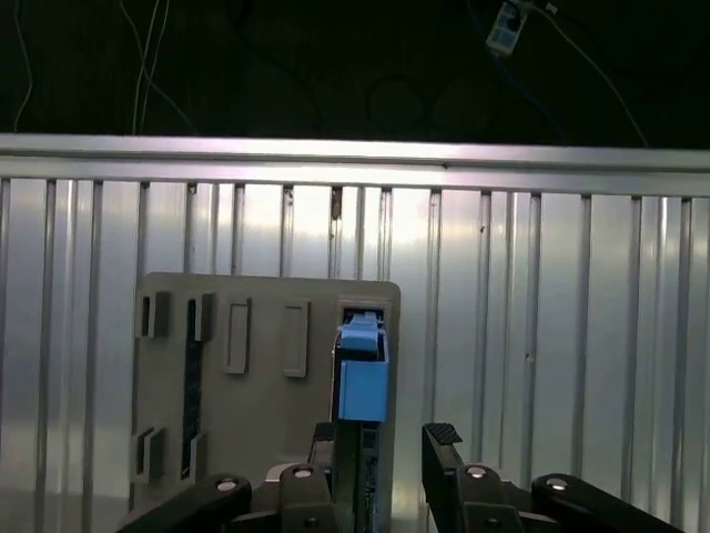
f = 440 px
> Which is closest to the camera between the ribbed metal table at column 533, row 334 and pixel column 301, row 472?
That's pixel column 301, row 472.
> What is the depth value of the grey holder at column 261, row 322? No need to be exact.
The grey holder at column 261, row 322 sits about 14 in away.
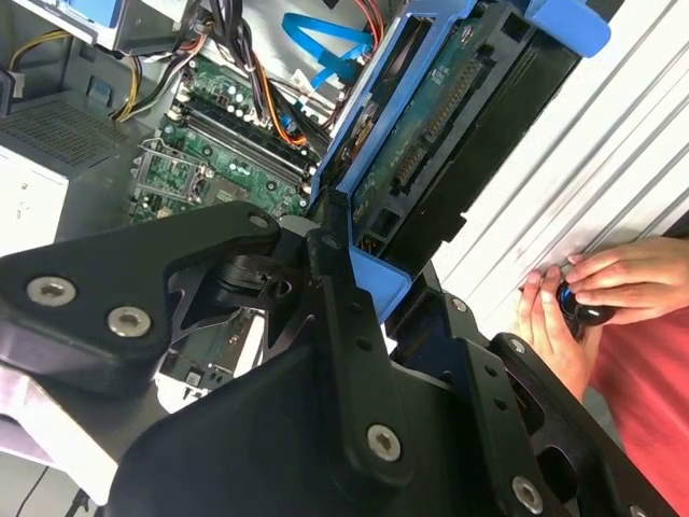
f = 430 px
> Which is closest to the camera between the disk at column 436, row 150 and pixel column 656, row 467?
That's the disk at column 436, row 150.
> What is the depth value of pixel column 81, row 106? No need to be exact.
Pixel column 81, row 106 sits about 16 in away.
